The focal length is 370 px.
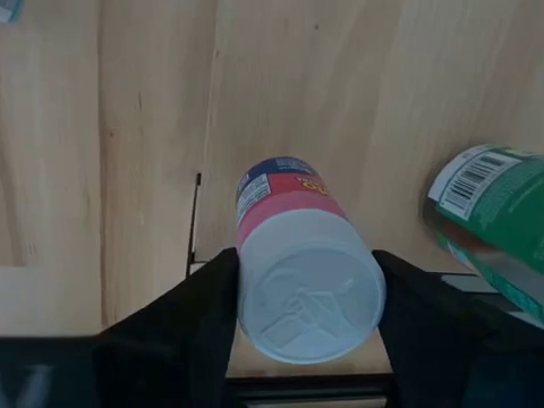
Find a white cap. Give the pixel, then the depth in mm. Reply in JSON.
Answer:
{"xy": [300, 282], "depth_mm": 89}

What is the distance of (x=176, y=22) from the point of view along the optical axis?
285mm

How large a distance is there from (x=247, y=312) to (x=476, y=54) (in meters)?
0.178

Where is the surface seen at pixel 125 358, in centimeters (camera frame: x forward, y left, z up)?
(3.9, 1.6, -1.7)

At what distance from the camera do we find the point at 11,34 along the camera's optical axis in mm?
269

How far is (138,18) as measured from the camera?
28.0 centimetres

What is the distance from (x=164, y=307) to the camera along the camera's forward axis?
69 millimetres

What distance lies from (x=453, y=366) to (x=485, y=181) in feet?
0.400

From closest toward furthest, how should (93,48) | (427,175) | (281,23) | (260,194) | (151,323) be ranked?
1. (151,323)
2. (260,194)
3. (281,23)
4. (427,175)
5. (93,48)

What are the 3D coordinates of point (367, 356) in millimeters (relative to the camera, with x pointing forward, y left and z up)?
(434, -114, -182)

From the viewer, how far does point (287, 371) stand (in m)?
0.425

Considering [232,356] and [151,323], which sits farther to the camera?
[232,356]

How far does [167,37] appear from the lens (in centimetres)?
28.8

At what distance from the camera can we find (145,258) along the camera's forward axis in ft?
1.137

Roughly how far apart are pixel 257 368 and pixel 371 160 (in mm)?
315

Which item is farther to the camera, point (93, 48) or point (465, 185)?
point (93, 48)

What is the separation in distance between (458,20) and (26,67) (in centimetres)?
29.4

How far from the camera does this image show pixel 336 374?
0.437 metres
